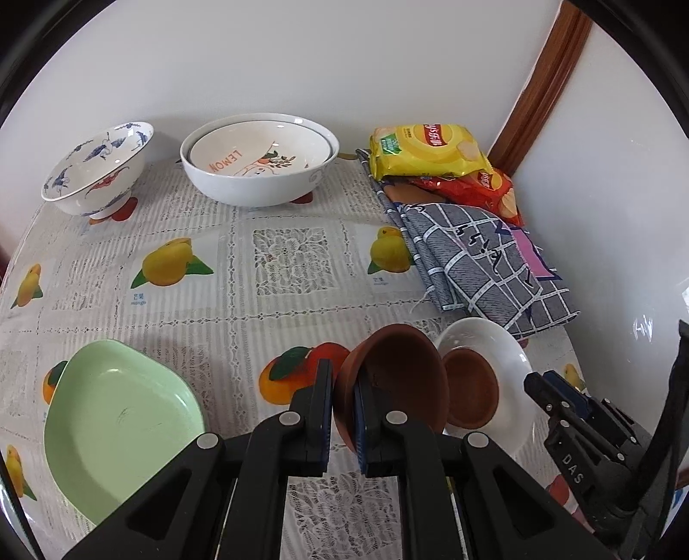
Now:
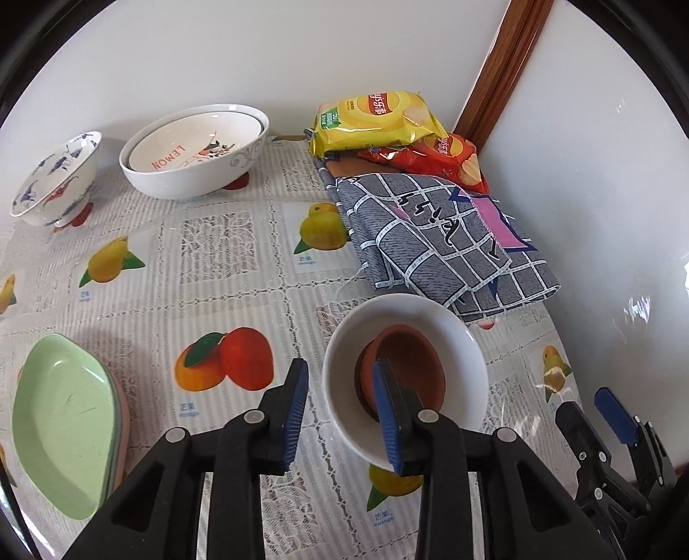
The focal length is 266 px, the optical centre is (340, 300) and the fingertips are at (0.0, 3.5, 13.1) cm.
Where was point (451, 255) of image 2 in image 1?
[498, 283]
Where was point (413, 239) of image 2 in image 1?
[477, 269]
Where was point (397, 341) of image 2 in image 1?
[460, 361]
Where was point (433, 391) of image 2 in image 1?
[485, 408]
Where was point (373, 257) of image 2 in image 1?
[440, 282]
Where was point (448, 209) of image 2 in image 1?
[494, 241]
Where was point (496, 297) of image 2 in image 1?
[530, 320]
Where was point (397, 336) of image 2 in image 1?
[461, 357]
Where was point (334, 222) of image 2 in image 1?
[399, 246]
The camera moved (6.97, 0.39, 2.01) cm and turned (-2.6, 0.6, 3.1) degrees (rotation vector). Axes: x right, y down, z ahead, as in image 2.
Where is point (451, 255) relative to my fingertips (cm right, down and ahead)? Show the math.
Match in image 1: (498, 283)
Lens distortion: too large to triangulate
Depth by eye ≈ 25.9 cm
Right of the camera ≈ 11.6 cm
Down from the camera ≈ -4.7 cm
Offset = (right, down, depth) − fingertips = (11.6, -4.7, 25.9) − (0.0, 3.5, 13.1) = (11.6, -8.2, 12.8) cm
Between the fingers? no
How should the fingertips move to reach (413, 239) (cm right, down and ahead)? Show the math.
Match in image 1: (477, 269)
Lens distortion: too large to triangulate
Depth by eye ≈ 21.8 cm
Right of the camera ≈ 6.2 cm
Down from the camera ≈ -5.2 cm
Offset = (right, down, depth) − fingertips = (6.2, -5.2, 21.8) − (0.0, 3.5, 13.1) = (6.2, -8.7, 8.7) cm
Between the fingers? no
